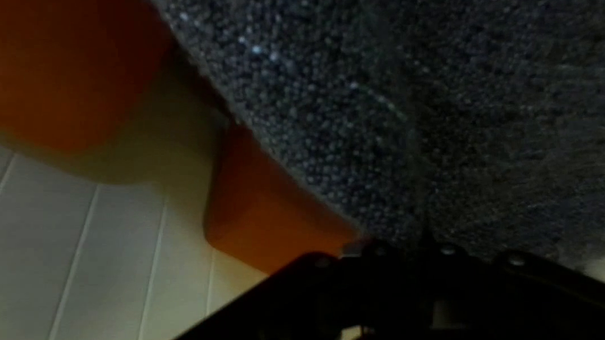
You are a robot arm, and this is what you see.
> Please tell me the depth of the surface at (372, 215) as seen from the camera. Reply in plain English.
About 13.7 centimetres from the camera.
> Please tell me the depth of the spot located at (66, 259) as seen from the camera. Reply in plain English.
Somewhere near 38.3 centimetres.
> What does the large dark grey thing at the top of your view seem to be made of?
It seems to be made of a textured, knitted or woven fabric.
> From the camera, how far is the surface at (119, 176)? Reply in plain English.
Looks like 46.3 centimetres.
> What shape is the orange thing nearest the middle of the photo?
Blocky, with a rounded corner
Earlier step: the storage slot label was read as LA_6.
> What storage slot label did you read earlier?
The storage slot label read earlier was LA_6.
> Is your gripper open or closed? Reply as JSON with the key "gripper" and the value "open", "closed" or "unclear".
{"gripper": "unclear"}
